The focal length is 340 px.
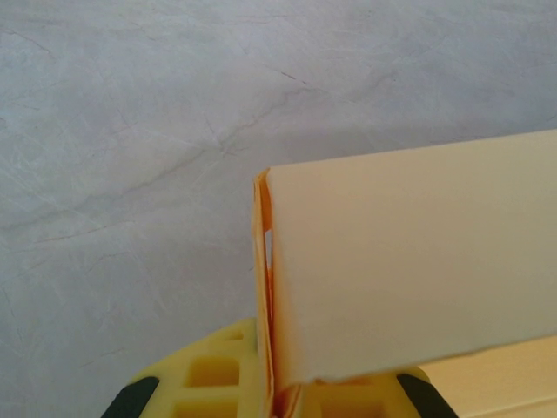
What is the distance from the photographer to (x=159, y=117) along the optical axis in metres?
0.190

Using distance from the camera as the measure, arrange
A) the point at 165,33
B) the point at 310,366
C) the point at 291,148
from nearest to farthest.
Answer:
the point at 310,366
the point at 291,148
the point at 165,33

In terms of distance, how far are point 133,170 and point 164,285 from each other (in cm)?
6.3

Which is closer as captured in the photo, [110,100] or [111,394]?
[111,394]

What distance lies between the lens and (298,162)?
0.600 ft

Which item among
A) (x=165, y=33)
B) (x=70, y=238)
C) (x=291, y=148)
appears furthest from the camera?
(x=165, y=33)

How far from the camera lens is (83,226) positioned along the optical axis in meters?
0.159

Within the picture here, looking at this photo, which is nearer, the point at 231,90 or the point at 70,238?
the point at 70,238

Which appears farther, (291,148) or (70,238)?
(291,148)

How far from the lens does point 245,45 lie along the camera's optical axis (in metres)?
0.221

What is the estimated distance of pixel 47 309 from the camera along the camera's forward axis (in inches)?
5.58

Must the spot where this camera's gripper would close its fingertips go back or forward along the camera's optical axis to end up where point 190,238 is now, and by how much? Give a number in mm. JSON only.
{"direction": "forward", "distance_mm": 67}

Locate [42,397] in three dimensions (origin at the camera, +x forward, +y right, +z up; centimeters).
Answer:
(12.8, -8.7, -7.1)

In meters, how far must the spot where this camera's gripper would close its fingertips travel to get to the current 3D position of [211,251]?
0.073

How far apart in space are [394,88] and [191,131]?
0.419 ft

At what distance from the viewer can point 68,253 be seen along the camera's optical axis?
0.153 m

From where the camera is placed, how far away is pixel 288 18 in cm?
23.6

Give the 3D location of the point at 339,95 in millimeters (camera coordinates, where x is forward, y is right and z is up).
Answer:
(207, 40, 70)

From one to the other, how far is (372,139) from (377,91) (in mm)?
38

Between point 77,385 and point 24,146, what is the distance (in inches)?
4.83

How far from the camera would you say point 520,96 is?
218 mm

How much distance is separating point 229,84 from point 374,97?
8.9 cm

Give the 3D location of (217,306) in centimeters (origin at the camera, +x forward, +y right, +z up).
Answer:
(14.7, -2.4, -4.1)

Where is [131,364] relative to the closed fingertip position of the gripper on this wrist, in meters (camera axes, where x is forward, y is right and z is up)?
(0.042, -0.057, -0.026)

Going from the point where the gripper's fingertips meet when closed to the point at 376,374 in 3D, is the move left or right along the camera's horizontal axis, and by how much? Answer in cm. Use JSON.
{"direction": "right", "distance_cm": 1.8}

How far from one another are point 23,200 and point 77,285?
53 millimetres

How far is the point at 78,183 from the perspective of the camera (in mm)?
169
